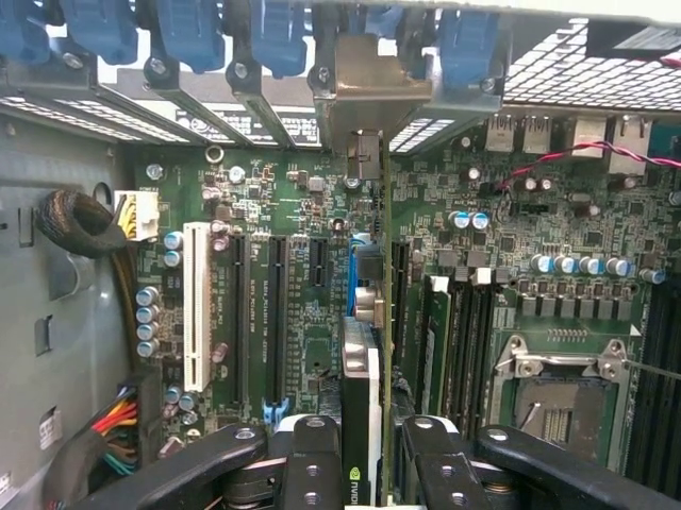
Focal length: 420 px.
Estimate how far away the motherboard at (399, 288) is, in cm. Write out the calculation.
Real size ≈ 27.4 cm
Endpoints: (138, 271), (648, 305)
Size in the image = √((648 − 138)² + (305 − 271)²) = 511 px
Distance = focal length × real size ÷ size in the image = 420 × 27.4 ÷ 511 = 22.5 cm
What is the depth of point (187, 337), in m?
0.21
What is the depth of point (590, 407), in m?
0.23
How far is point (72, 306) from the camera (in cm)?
17.9
